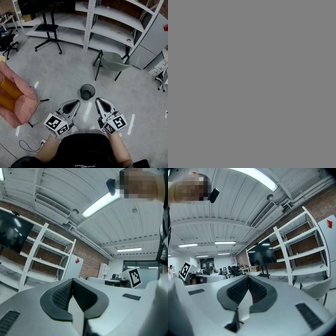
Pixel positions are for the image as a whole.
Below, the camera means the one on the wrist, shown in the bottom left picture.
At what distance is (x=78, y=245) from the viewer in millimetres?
2585

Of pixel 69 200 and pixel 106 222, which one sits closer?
pixel 69 200

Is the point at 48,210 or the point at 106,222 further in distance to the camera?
the point at 106,222

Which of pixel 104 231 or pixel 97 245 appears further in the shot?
pixel 97 245

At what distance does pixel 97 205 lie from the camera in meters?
1.069

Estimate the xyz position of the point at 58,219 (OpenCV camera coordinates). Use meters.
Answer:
(-0.861, -1.180, 1.715)

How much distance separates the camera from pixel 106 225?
2.022m

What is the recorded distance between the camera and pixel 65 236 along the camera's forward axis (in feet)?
7.198

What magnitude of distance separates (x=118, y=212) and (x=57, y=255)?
2.447 meters

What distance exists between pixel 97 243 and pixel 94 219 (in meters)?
1.682

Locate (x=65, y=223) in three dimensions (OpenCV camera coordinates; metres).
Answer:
(-0.648, -1.067, 1.862)

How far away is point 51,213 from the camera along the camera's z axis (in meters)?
1.448

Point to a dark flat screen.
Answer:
(9, 235)

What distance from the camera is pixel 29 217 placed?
1260mm

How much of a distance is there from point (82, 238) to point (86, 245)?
20.37 inches

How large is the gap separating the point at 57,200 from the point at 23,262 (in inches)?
90.88

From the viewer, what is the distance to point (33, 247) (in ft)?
3.135

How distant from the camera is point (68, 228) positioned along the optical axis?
2170 mm
